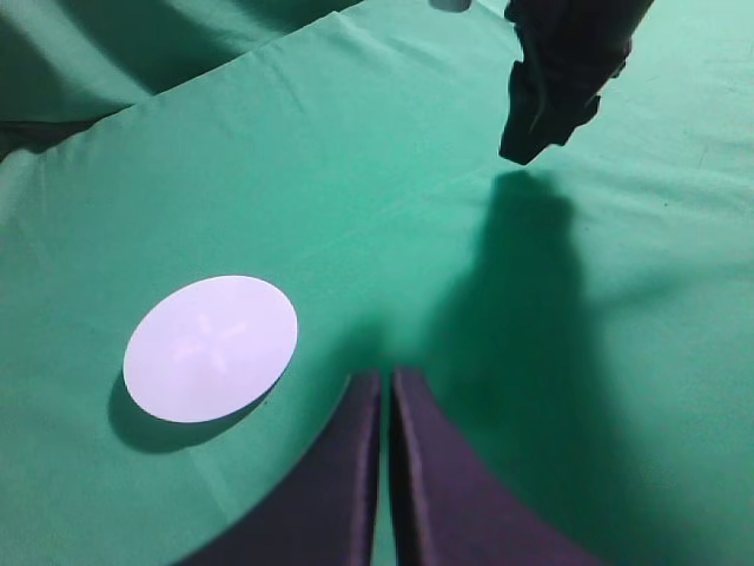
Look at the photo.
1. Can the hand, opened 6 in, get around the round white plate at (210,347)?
Yes
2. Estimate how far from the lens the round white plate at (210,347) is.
Approximately 39.5 cm
